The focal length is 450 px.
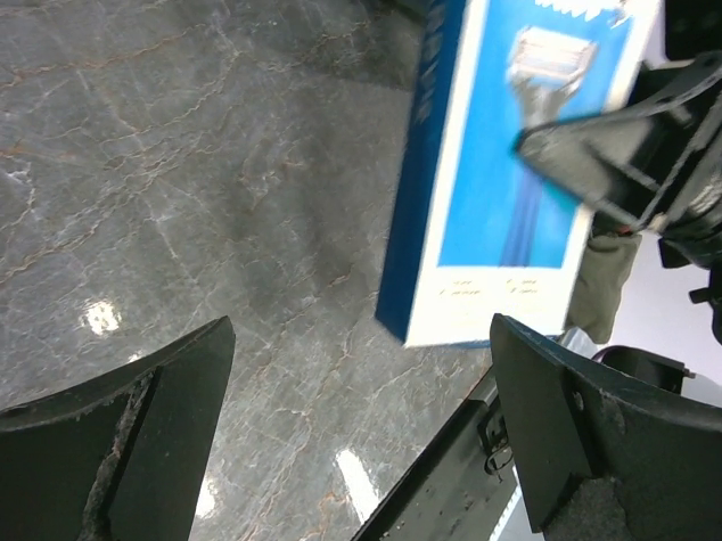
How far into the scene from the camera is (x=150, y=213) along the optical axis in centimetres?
23.2

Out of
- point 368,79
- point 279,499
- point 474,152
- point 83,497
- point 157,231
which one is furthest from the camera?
point 368,79

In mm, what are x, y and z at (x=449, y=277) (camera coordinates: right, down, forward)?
(44, 3, 220)

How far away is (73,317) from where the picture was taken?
7.99 inches

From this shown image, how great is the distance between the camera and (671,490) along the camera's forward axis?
0.200 ft

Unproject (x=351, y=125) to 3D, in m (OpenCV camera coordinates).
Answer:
(-0.007, -0.112, 0.345)

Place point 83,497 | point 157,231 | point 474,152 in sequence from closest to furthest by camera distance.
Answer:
point 83,497
point 474,152
point 157,231

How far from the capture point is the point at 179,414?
107 mm

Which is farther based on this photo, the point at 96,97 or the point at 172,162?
the point at 172,162

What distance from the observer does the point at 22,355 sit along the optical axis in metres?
0.19

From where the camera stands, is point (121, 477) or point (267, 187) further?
point (267, 187)

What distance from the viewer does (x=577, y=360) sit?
0.10m

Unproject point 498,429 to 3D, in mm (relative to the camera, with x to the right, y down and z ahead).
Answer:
(137, 159, 442)

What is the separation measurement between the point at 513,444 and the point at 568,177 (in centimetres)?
15.4

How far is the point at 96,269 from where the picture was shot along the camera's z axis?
212 mm

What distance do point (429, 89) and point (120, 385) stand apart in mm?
180

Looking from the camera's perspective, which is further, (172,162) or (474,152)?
(172,162)

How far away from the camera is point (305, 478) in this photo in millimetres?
286

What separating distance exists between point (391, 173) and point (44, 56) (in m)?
0.24

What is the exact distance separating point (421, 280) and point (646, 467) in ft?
0.49

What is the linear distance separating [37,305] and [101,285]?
2.7cm

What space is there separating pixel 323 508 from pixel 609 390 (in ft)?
0.85

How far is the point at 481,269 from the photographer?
228 mm
